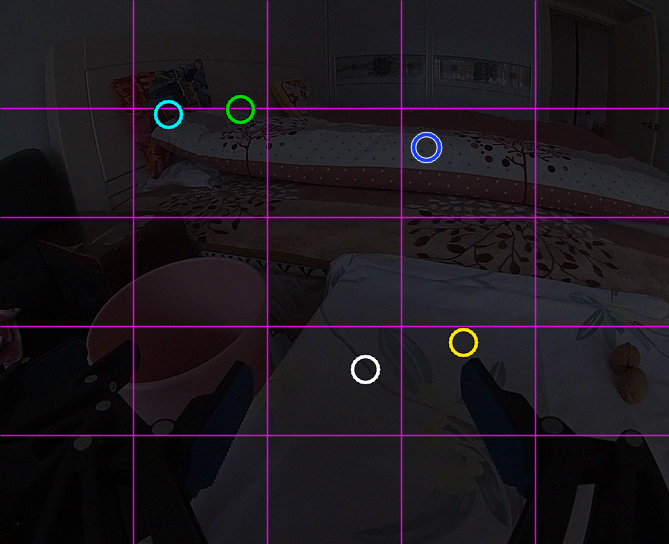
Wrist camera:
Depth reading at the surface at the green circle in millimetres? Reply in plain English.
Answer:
I'd say 1321 mm.
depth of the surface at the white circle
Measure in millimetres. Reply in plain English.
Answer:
Somewhere near 267 mm.
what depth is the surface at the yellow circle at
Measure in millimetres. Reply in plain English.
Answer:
I'd estimate 282 mm.
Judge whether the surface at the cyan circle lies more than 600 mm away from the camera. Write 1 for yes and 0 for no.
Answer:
1
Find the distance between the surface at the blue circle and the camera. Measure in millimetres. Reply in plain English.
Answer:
The surface at the blue circle sits about 568 mm away.
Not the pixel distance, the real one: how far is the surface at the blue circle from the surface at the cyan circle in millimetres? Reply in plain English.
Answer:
About 820 mm apart.
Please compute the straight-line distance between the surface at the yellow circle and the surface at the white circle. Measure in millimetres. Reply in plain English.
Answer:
roughly 100 mm
